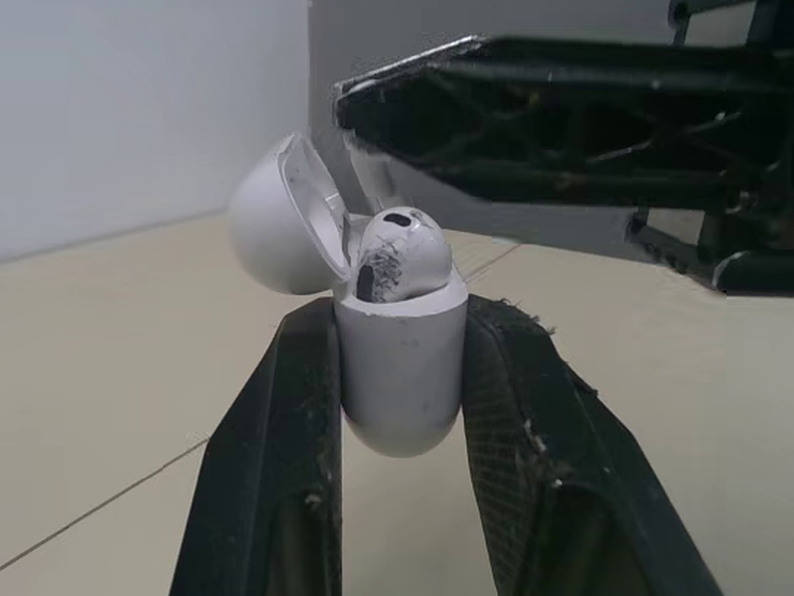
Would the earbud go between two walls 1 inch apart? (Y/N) Y
